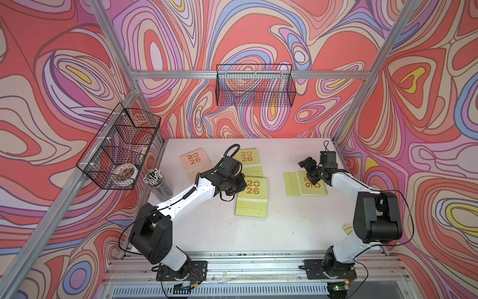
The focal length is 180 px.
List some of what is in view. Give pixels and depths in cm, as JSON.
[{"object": "aluminium front rail", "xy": [230, 275], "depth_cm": 74.2}]
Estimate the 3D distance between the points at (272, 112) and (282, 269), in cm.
82.3
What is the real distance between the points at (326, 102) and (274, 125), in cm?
32.3
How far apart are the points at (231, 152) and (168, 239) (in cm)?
75.3
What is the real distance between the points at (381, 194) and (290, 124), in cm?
75.0
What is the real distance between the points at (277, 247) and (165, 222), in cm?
56.7
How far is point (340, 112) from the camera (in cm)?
110.7
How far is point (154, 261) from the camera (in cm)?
43.7
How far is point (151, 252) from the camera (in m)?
0.431
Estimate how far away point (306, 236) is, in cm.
84.2
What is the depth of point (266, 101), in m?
1.057
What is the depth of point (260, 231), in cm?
85.4
